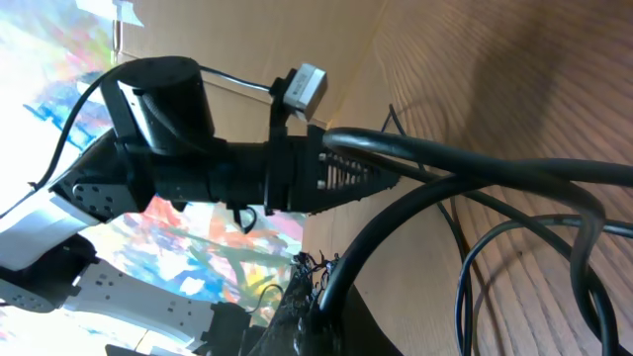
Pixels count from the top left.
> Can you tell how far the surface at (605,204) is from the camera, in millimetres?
Approximately 154 millimetres.
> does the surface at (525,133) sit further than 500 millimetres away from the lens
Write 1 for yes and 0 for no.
0
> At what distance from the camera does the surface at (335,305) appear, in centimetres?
7.4 centimetres.
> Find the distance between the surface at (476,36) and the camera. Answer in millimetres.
It's 318 millimetres away.
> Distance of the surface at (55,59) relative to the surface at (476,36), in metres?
About 1.009 metres, straight-line.
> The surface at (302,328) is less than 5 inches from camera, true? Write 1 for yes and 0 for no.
1
